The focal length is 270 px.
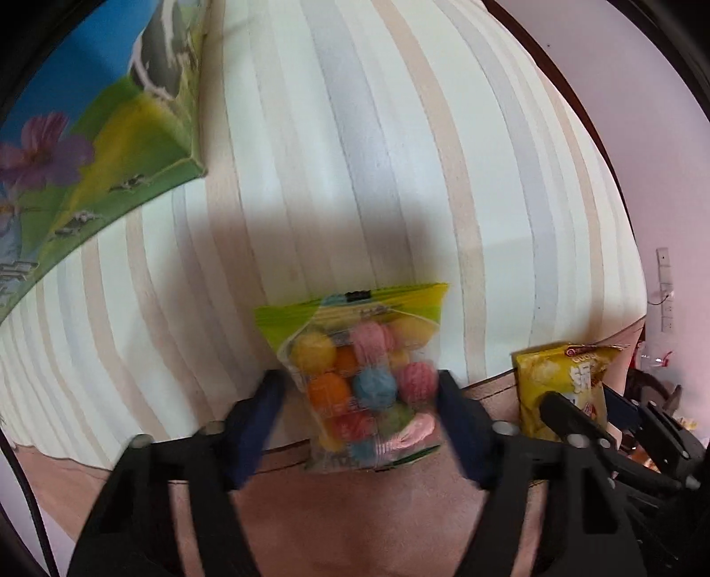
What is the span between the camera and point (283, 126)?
93mm

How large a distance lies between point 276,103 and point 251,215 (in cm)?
5.1

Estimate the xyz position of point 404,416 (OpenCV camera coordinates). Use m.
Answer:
(0.021, 0.050, 0.110)

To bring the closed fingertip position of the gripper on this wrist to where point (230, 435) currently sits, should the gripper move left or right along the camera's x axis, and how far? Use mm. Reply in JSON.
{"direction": "left", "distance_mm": 37}

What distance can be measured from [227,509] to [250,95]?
0.145m

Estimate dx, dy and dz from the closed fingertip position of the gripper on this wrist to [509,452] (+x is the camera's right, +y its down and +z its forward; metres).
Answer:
(0.043, 0.007, -0.072)

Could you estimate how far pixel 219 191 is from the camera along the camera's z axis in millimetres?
96

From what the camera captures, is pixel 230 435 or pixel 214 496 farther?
pixel 230 435

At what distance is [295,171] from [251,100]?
4.3 centimetres

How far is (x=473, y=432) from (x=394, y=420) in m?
0.043

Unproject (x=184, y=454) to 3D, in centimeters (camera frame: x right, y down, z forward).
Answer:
(-4.7, 4.3, 5.6)

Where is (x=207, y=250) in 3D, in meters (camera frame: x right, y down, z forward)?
(-0.062, -0.021, 0.100)

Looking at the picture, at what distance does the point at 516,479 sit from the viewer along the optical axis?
0.049 m

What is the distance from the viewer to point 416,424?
4.34 inches

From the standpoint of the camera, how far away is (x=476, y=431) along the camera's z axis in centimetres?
7.2

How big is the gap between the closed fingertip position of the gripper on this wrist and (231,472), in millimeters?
80

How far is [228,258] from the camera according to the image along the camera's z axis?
0.333 feet

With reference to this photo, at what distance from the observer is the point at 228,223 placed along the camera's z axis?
0.099 meters

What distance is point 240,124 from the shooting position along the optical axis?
0.091m

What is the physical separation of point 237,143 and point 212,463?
11.5 centimetres

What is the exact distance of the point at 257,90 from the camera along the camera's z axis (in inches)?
3.47

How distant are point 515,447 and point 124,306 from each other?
0.167m
